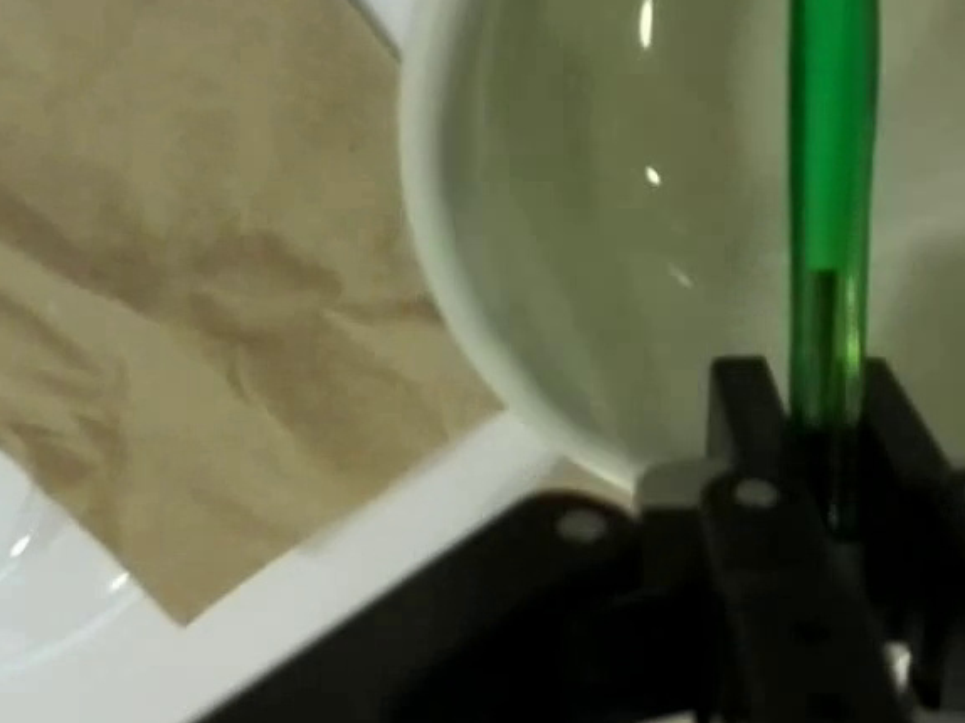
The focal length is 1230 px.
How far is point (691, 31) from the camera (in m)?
0.201
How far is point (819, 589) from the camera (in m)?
0.103
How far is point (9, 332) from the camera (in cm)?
21.7
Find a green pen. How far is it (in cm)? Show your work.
Position in the image: (834, 34)
Endpoints: (789, 106), (876, 106)
Size in the image = 876 - 789 = 87 px
Physical size ≈ 1.1 cm
Depth = focal length * physical size / size in the image = 1230 * 1.1 / 87 = 15.6 cm
